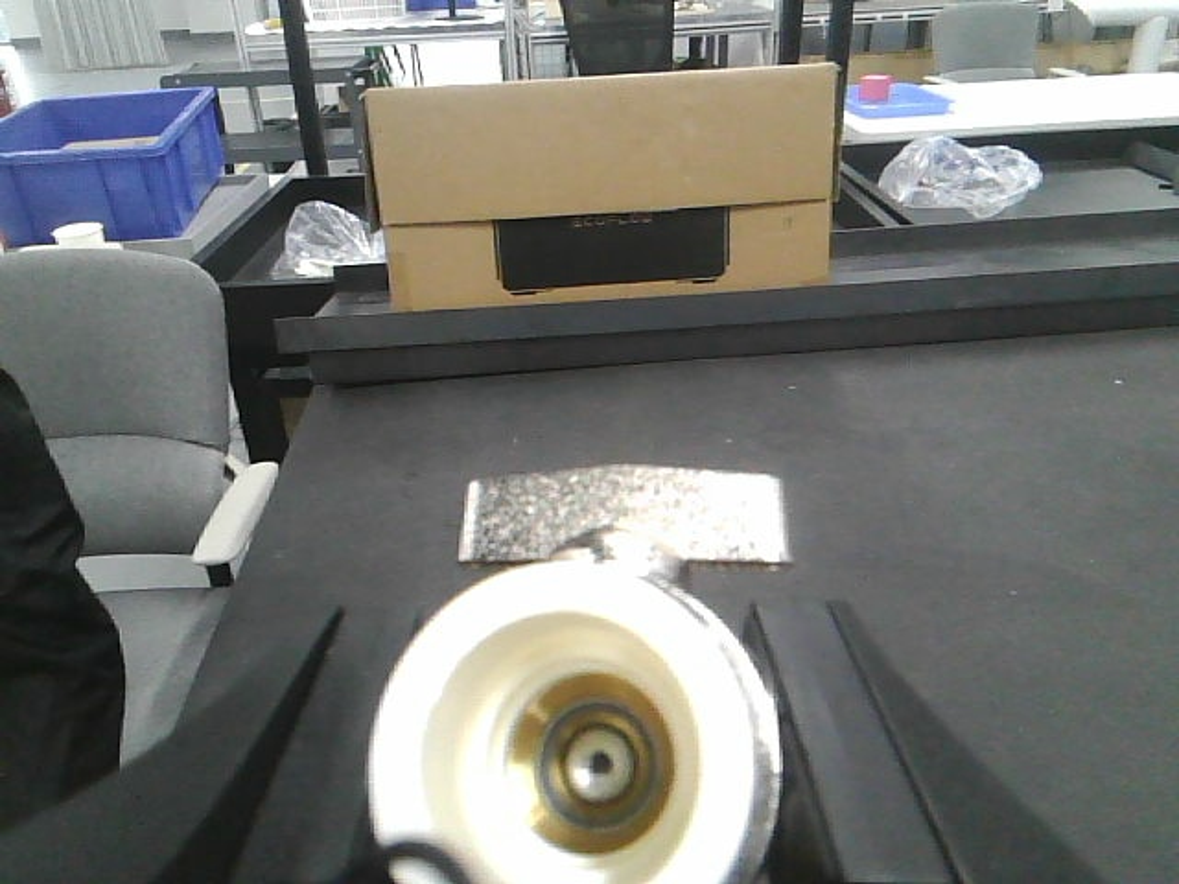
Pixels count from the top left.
From this photo, how wide is the cardboard box at 636,185?
[a] 8in [b] 4in
a
Depth-wise, the cardboard box at 636,185 or the blue bin at 144,192: which comes first?
[a] the cardboard box [b] the blue bin
a
Please estimate the real-world length of the cardboard box at 636,185, taking its longest visible dimension.
[a] 11in [b] 18in
b
